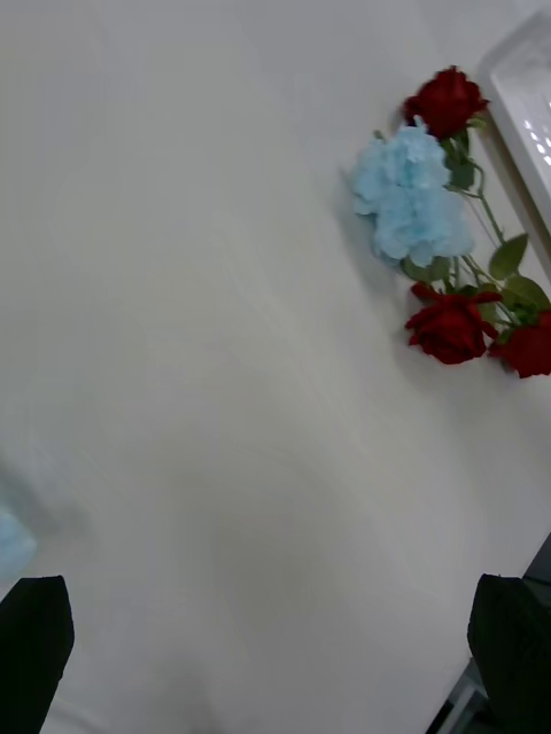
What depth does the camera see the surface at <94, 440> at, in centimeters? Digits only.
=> 31.6
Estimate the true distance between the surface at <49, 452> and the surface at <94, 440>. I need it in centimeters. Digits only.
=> 2.9
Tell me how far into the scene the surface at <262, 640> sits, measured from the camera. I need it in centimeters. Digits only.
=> 34.6
